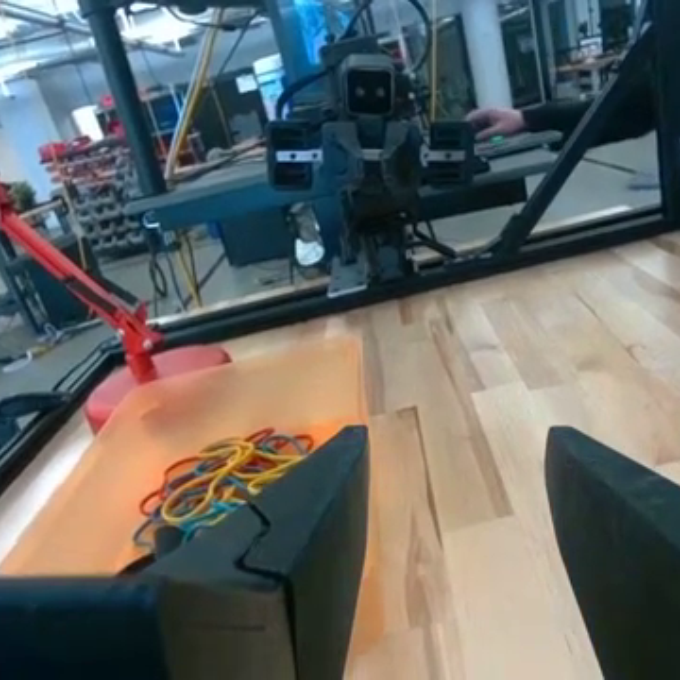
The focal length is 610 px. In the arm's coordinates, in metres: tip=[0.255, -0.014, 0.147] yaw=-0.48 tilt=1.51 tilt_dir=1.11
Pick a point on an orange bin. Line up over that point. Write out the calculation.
Orange bin: pixel (291, 390)
Spot straight below the gripper: below the picture
Error right in the picture: about -0.119 m
Error up in the picture: about 0.291 m
Picture right, in the arm's axes = (cos(yaw), sin(yaw)) = (cos(-0.48), sin(-0.48)) = (0.887, -0.462)
Picture up, in the arm's axes = (-sin(yaw), cos(yaw)) = (0.462, 0.887)
Move = error right * picture right + error up * picture up = -0.119 * (0.887, -0.462) + 0.291 * (0.462, 0.887) = (0.029, 0.313) m
Target = tip + move = (0.255, -0.014) + (0.029, 0.313) = (0.284, 0.299) m
Length of the move = sqrt(0.029^2 + 0.313^2) = 0.314 m
Already lined up (within 0.02 m)? 0.314 >= 0.02, so no
